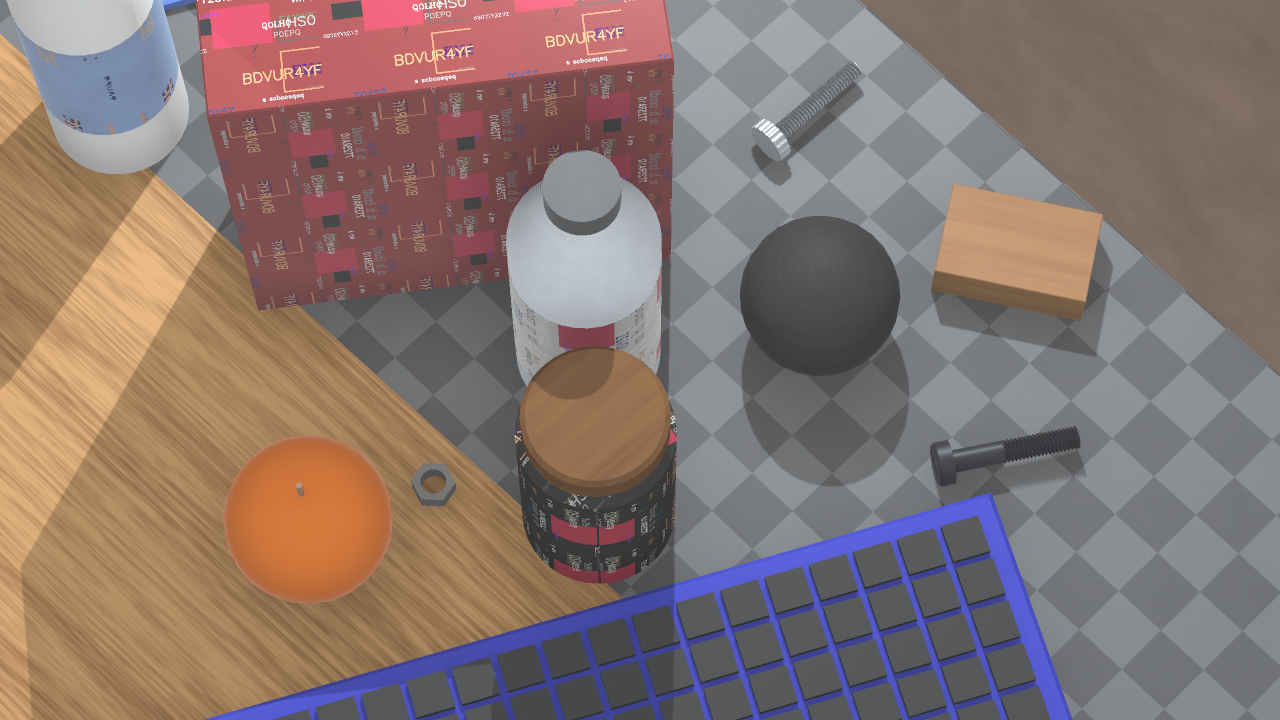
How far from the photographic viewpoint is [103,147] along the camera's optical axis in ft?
4.981

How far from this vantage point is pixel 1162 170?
6.413 feet

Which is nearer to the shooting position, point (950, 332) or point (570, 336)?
point (570, 336)

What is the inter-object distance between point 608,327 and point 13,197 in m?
0.293

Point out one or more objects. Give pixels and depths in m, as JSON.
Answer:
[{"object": "block", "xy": [1017, 252], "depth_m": 1.507}, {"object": "box", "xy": [420, 129], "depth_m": 1.376}]

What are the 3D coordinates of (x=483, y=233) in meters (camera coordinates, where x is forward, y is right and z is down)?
(1.476, -0.065, -0.052)

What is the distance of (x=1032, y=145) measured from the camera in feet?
6.781

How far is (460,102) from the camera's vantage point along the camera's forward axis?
135.9cm

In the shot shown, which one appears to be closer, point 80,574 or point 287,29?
point 287,29

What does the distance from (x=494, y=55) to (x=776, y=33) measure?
0.816 ft

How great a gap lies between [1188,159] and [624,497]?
637 millimetres

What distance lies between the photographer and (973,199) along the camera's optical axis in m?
1.516

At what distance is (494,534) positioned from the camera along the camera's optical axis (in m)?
1.483

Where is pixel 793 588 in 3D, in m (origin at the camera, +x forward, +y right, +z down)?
(1.457, 0.063, 0.093)

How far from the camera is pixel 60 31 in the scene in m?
1.417

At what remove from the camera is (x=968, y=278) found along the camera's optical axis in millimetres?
1503

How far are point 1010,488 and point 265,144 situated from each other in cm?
35.0
